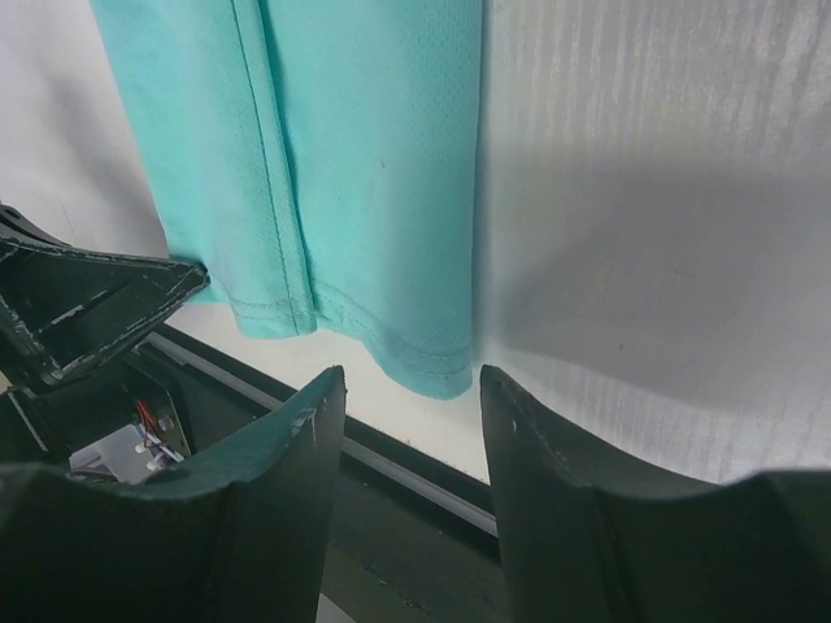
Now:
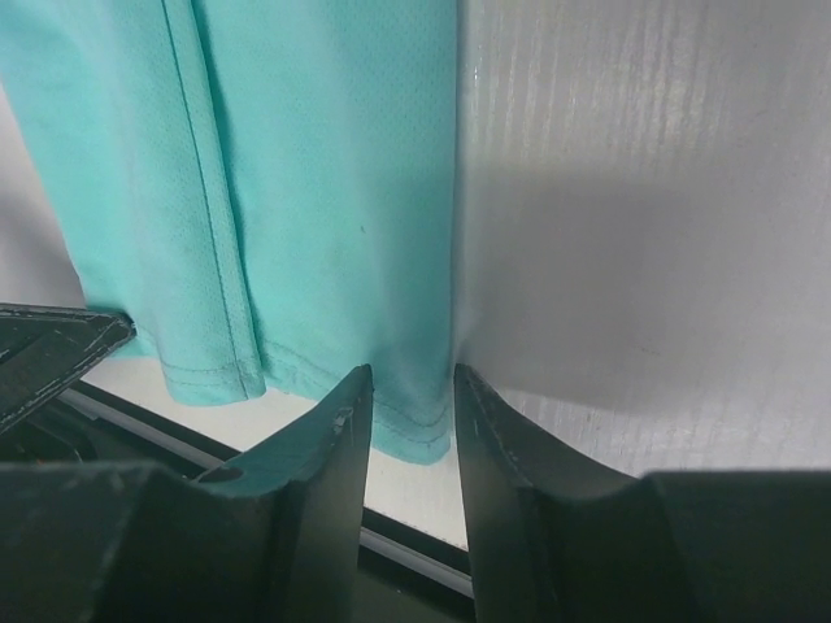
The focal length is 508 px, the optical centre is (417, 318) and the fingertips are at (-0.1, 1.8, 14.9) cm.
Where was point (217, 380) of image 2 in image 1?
[272, 315]
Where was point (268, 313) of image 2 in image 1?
[319, 254]
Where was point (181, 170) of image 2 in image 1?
[240, 117]
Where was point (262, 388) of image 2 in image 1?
[313, 326]
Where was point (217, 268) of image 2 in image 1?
[273, 209]
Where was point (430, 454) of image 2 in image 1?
[449, 389]
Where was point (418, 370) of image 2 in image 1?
[438, 302]
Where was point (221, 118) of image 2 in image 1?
[276, 67]
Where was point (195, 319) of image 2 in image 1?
[254, 257]
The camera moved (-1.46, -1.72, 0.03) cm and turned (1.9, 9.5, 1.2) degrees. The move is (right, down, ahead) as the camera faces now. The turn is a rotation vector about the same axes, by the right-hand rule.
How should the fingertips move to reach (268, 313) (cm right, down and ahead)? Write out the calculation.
In image 1: (319, 254)
Lens distortion: small
Without the rotation = (319, 254) rotated by (-1.9, -9.5, -1.2) degrees = (227, 272)
Disparity in x = 227 − 268 = -41 px
Pixels from centre = 227 − 417 = -190 px
Depth = (focal length × move right − pixels from centre × move ahead) / disparity = (508 × (-1.46) − (-190) × 0.03) / (-41) = (-741.68 − (-5.7)) / (-41) = -735.98 / (-41) = 18.0 cm
Right of the camera = (x − centre x) × depth / focal length = (268 − 417) × 18.0 / 508 = -5.3 cm
Down from the camera = (y − centre y) × depth / focal length = (313 − 318) × 18.0 / 508 = -0.2 cm
From the fingertips = (right, down, depth) − fingertips = (-5.3, -0.2, 18.0) − (-0.1, 1.8, 14.9) = (-5.2, -2.0, 3.1) cm
Between the fingers? no
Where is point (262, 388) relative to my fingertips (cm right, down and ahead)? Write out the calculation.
In image 1: (313, 326)
Lens distortion: small
Without the rotation = (313, 326) rotated by (-1.9, -9.5, -1.2) degrees = (221, 347)
Disparity in x = 221 − 262 = -41 px
Pixels from centre = 221 − 417 = -196 px
Depth = (focal length × move right − pixels from centre × move ahead) / disparity = (508 × (-1.46) − (-196) × 0.03) / (-41) = (-741.68 − (-5.88)) / (-41) = -735.8 / (-41) = 17.9 cm
Right of the camera = (x − centre x) × depth / focal length = (262 − 417) × 17.9 / 508 = -5.5 cm
Down from the camera = (y − centre y) × depth / focal length = (388 − 318) × 17.9 / 508 = 2.5 cm
From the fingertips = (right, down, depth) − fingertips = (-5.5, 2.5, 17.9) − (-0.1, 1.8, 14.9) = (-5.4, 0.7, 3.0) cm
Between the fingers? no
